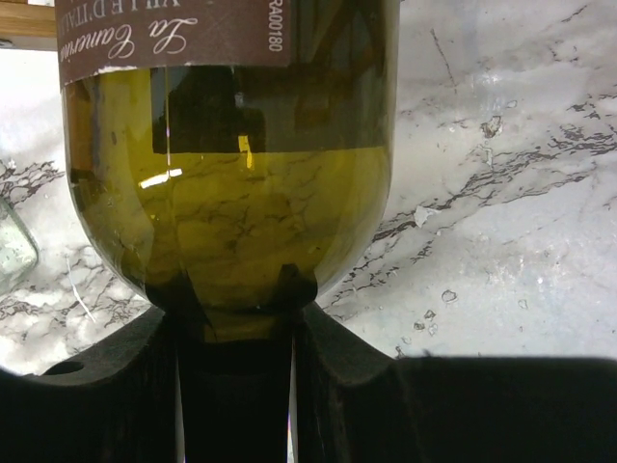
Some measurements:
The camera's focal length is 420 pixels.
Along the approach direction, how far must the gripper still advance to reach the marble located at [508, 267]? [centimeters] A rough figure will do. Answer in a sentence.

That'd be 2 cm.

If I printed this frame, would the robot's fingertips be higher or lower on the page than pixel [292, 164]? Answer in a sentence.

In the frame, the robot's fingertips appear lower than pixel [292, 164].

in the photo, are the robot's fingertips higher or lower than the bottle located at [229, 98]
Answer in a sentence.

In the photo, the robot's fingertips appear lower than the bottle located at [229, 98].

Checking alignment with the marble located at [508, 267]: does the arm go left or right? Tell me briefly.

Easy: right.

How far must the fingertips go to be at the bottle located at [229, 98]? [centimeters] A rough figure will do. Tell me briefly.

Roughly 9 cm.

